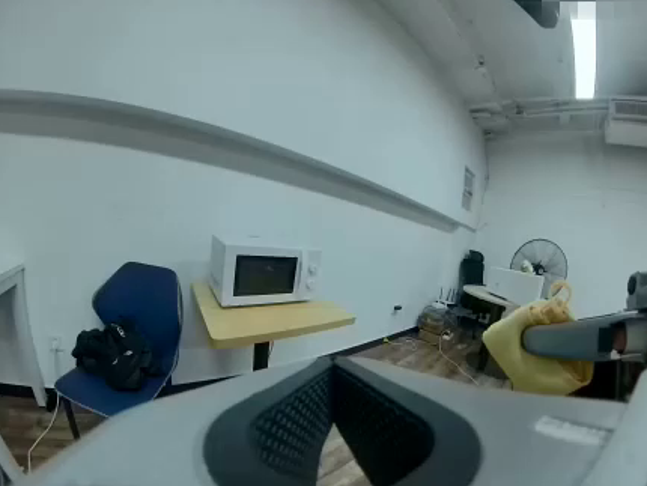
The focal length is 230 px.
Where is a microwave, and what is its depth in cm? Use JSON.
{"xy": [253, 273], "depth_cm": 87.2}
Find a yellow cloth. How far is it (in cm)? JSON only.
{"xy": [518, 363], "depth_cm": 16.1}
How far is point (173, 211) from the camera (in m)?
0.976
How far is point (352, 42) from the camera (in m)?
1.250
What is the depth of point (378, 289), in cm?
204.6
